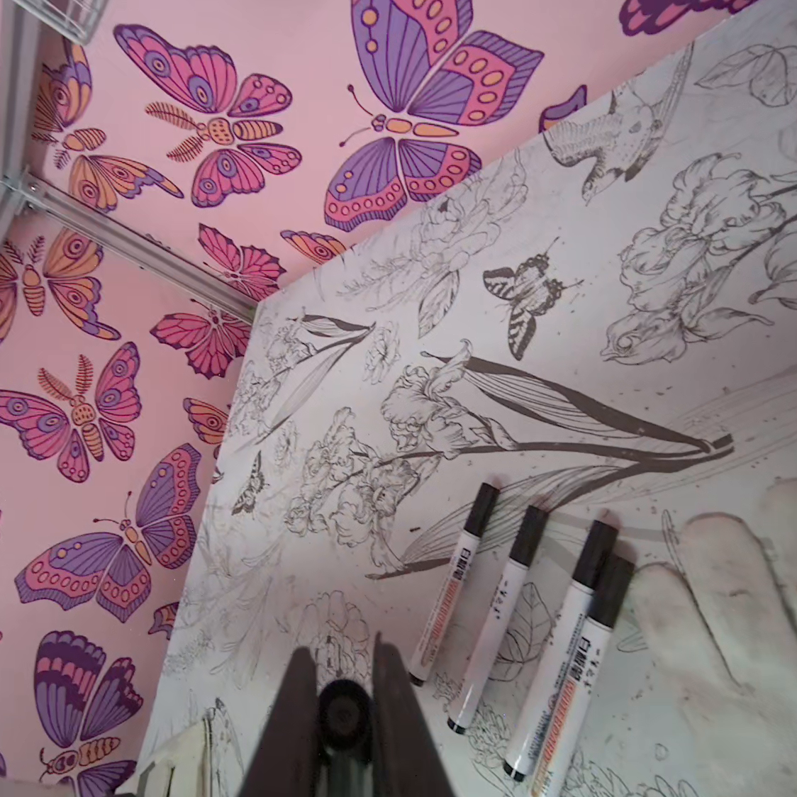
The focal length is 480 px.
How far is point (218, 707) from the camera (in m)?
0.524
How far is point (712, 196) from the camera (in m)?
0.286
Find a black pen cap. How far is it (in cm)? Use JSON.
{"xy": [603, 534], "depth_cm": 26.4}
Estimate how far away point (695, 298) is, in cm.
27.5
